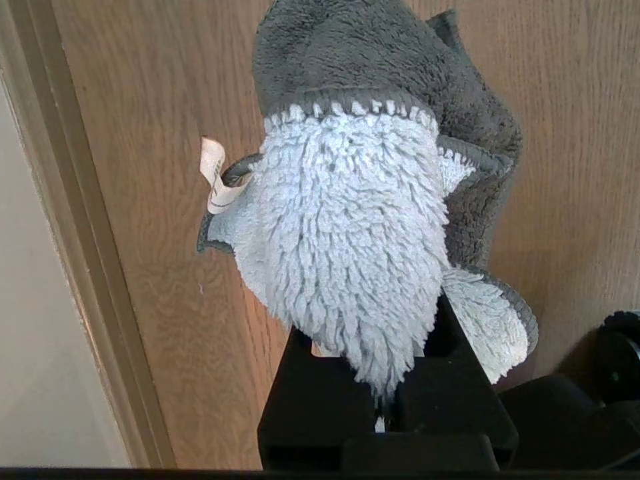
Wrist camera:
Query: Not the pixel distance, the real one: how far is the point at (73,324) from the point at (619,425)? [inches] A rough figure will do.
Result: Approximately 20 in.
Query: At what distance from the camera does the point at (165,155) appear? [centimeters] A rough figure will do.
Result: Approximately 44 cm.
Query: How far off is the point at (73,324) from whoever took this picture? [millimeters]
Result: Approximately 445 mm.
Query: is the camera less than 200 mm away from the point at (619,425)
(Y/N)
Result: N.
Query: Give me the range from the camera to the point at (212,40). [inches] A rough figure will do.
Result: Approximately 15 in.
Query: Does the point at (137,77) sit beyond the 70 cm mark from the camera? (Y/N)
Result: N.
